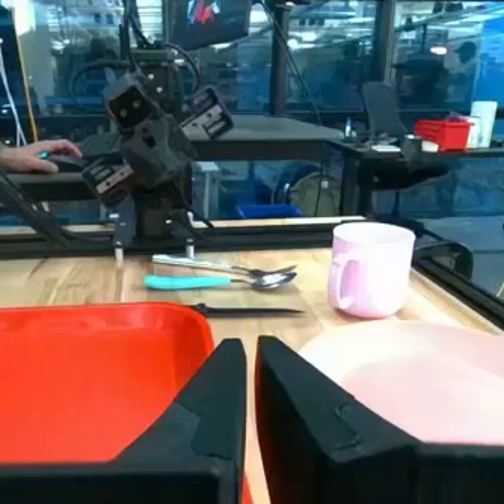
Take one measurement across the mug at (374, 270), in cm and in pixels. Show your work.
Real span ≈ 8.0 cm
Edges: (330, 266), (408, 273)
Span in pixels = √((408 - 330)² + (273 - 266)²) = 78 px
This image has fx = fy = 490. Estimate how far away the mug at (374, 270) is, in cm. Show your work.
Depth = focal length × real span / span in pixels = 490 × 8.0 / 78 = 50.3 cm
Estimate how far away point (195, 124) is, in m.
0.576
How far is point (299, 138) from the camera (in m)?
1.086
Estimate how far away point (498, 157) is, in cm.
232.1
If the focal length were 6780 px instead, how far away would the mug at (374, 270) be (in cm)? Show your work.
Depth = focal length × real span / span in pixels = 6780 × 8.0 / 78 = 695.4 cm
